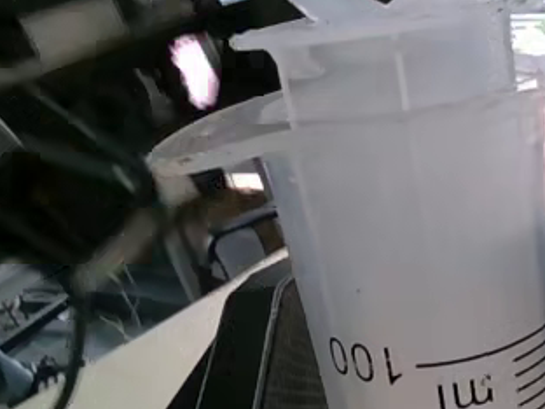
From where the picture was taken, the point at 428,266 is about 7.3 cm away.
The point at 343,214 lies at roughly 7.5 cm from the camera.
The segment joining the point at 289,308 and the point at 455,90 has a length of 3.4 cm.
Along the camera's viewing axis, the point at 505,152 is 7.3 cm out.
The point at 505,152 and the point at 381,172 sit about 1.4 cm from each other.
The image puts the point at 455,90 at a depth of 7.0 cm.
